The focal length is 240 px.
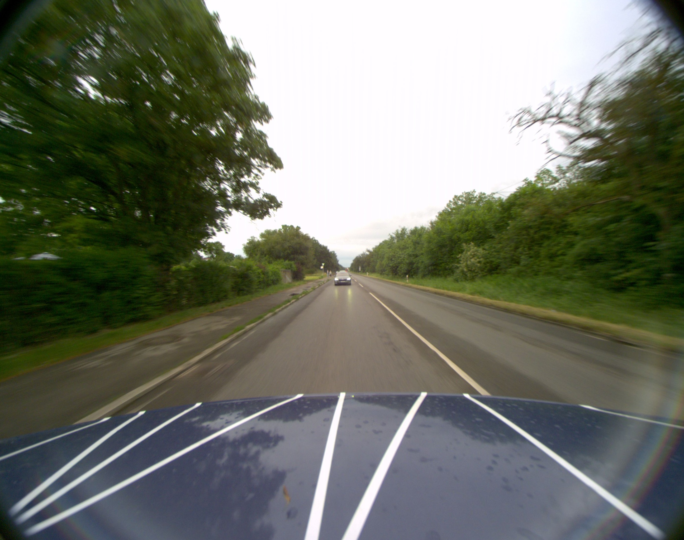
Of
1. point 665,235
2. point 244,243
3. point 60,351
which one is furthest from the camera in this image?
point 244,243

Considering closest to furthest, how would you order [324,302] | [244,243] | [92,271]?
1. [92,271]
2. [324,302]
3. [244,243]

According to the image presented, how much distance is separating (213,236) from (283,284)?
15.0m

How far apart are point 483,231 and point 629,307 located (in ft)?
51.1

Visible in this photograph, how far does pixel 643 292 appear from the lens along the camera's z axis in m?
8.25

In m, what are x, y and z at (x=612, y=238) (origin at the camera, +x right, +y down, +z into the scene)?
(10.67, -1.35, 9.53)

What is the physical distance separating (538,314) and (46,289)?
13032 mm

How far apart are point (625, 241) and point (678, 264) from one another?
1743mm

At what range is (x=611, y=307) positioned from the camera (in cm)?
716

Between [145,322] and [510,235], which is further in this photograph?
[510,235]

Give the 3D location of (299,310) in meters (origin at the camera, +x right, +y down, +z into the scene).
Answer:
(-1.88, 1.63, 10.33)

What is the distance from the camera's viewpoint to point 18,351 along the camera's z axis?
4.97 m

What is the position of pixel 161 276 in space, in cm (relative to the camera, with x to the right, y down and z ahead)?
(-609, 13, 802)

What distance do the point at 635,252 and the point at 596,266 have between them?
9.98ft

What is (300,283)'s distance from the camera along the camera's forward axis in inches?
1085

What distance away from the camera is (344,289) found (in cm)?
2058

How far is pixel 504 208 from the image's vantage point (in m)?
18.9

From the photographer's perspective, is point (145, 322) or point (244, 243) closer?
point (145, 322)

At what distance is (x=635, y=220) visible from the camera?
8272mm

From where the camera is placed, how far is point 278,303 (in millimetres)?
12337

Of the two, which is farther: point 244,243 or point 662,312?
point 244,243

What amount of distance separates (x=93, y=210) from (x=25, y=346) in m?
8.89

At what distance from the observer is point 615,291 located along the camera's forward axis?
9681 millimetres
